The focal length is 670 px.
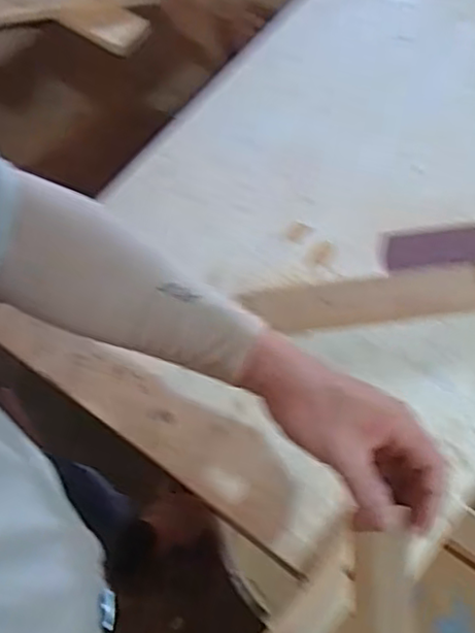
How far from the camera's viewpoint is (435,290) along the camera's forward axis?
0.68m

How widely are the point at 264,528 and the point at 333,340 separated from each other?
0.20 m

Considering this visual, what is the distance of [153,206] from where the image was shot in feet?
2.55

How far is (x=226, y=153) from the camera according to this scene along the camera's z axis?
821mm

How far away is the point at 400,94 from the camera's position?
849mm

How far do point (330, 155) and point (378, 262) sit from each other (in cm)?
15.9

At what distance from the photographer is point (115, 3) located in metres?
1.09

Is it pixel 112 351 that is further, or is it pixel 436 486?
pixel 112 351

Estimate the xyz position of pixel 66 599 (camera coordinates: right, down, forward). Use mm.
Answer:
(-117, 194, 444)

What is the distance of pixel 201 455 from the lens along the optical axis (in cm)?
65.1

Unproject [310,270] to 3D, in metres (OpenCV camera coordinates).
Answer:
(0.079, -0.047, 0.727)

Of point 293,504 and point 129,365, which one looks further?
point 129,365

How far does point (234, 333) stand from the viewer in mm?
493

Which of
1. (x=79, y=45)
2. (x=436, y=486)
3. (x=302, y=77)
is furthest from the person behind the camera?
(x=79, y=45)

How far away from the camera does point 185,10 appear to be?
1604 mm

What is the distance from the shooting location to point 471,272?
690 millimetres

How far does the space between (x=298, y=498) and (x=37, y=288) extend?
303 mm

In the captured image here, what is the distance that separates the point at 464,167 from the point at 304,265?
0.23 m

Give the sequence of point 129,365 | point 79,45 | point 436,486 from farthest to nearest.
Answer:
point 79,45, point 129,365, point 436,486

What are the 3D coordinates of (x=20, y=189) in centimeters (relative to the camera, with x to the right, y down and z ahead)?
(-15.4, -8.8, 50.2)

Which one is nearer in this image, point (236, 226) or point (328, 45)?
point (236, 226)

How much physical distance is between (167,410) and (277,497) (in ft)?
0.47

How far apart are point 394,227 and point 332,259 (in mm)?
81
